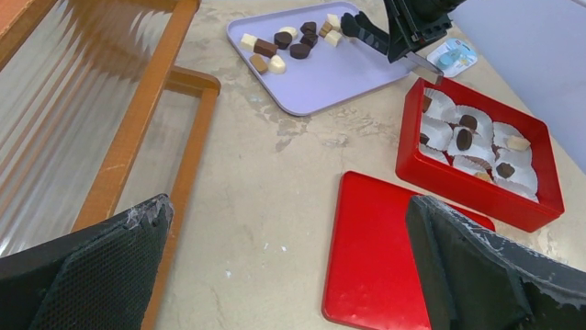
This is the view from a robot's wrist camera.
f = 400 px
the red box at x=465, y=188 real width:
10.5 in
nearer to lens (the red box at x=465, y=188 / the lavender plastic tray):
the red box
the dark brown chocolate at x=299, y=50 depth value:
26.5 in
